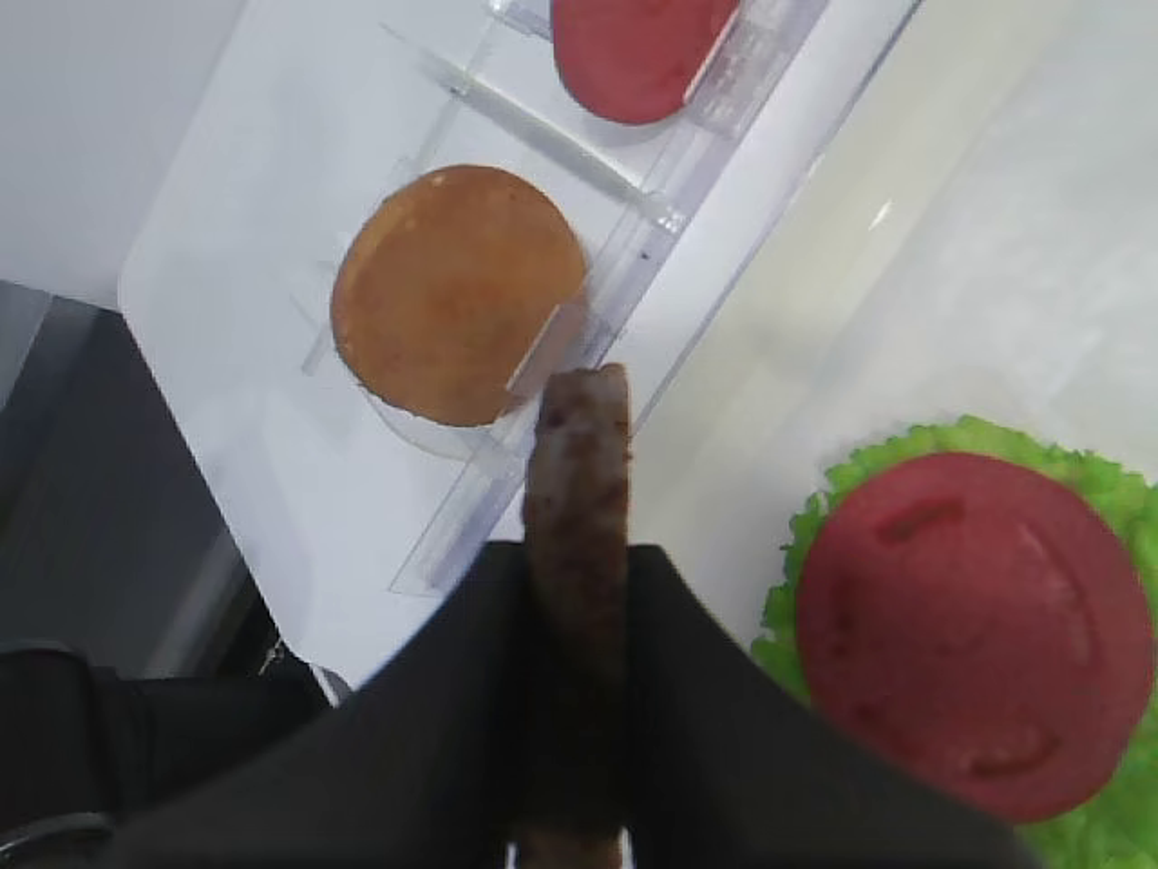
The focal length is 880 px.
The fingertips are 6.1 inches off the work surface.
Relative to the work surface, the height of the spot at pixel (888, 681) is 1.2 inches.
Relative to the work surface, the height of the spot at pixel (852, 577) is 1.2 inches.
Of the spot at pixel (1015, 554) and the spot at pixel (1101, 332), the spot at pixel (1015, 554) is higher.
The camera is 9.9 inches above the work surface.
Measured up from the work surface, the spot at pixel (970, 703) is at 1.2 inches.
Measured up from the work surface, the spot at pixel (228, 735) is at 1.3 inches.
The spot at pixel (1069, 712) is 1.1 inches above the work surface.
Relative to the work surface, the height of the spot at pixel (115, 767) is 3.2 inches.
